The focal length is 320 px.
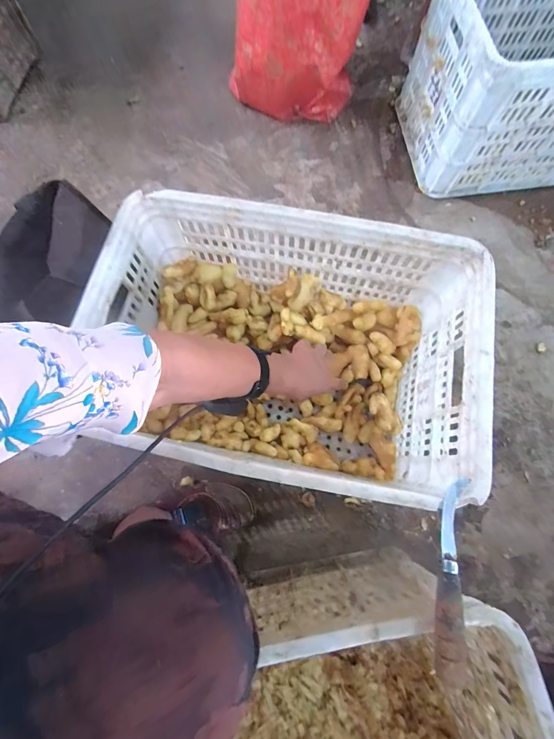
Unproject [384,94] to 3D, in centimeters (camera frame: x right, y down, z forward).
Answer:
(29.5, -75.2, 87.2)

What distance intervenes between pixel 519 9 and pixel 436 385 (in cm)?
87.2

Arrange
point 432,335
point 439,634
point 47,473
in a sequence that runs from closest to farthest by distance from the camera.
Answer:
1. point 439,634
2. point 432,335
3. point 47,473

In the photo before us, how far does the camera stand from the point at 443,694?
1.643ft

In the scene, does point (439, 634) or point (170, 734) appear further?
point (439, 634)

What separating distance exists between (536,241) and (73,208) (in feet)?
3.088

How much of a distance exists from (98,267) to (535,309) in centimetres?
85.6

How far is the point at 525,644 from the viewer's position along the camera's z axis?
1.014 ft

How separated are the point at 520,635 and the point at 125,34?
1.863 meters

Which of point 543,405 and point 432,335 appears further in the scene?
point 543,405

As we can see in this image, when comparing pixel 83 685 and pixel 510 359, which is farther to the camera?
pixel 510 359

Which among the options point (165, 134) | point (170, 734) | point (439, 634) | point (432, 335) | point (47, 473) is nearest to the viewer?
point (170, 734)

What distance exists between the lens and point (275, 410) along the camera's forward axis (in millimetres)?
661

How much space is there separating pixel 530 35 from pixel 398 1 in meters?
0.450

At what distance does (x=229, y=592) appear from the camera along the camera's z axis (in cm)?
23.2

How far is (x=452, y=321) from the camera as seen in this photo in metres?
0.475

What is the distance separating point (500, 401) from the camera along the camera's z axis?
66.4 cm

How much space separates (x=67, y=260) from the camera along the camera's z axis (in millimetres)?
423

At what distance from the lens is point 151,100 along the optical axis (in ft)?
2.825

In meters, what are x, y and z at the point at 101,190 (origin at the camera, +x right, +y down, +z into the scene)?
(-0.439, -0.449, 0.797)

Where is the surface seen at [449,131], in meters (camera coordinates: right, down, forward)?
(0.358, -0.495, 0.662)

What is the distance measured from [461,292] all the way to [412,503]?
0.309 metres

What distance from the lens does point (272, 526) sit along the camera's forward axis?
61.4 centimetres
